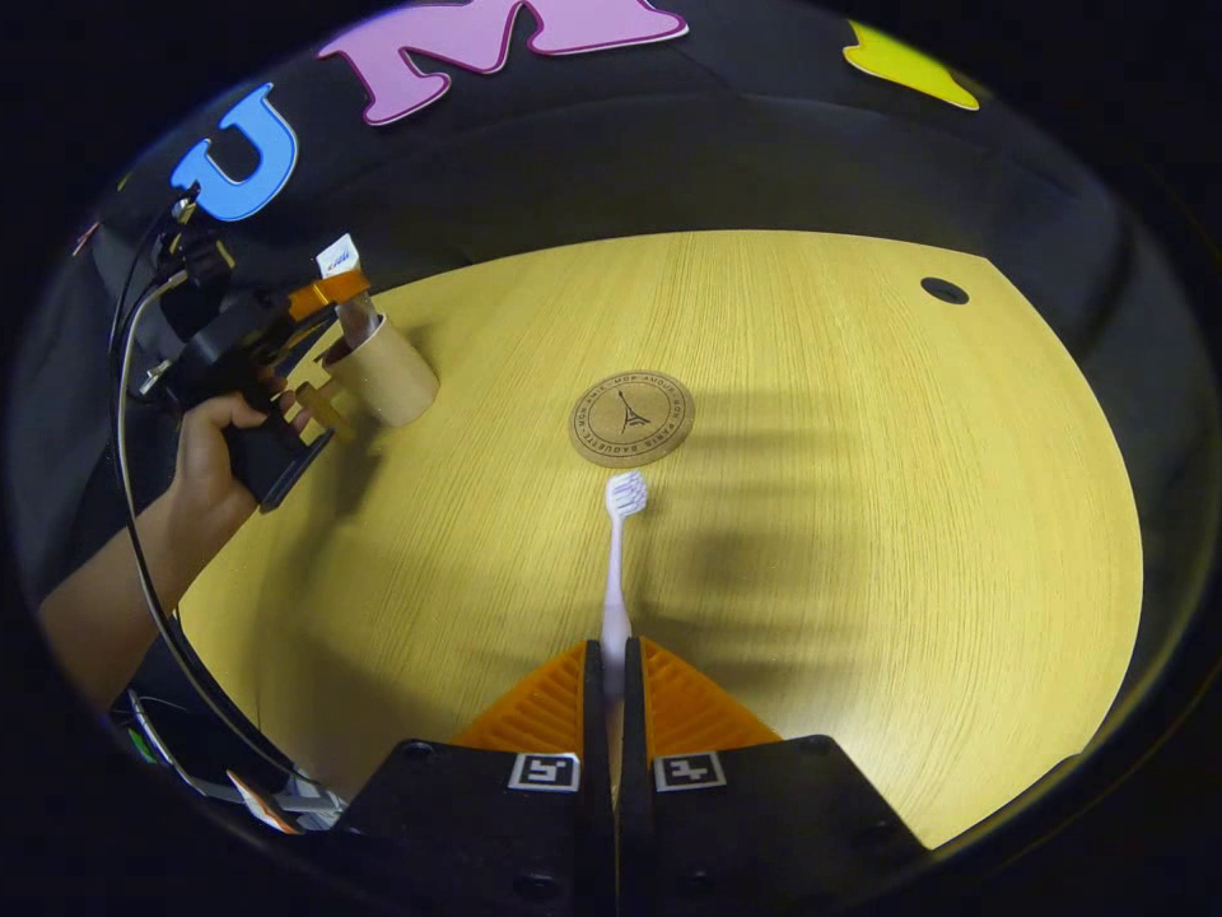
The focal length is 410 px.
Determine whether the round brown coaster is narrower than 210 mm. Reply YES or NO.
YES.
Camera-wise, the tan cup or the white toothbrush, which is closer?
white toothbrush
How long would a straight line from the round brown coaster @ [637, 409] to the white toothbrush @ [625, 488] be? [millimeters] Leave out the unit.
122
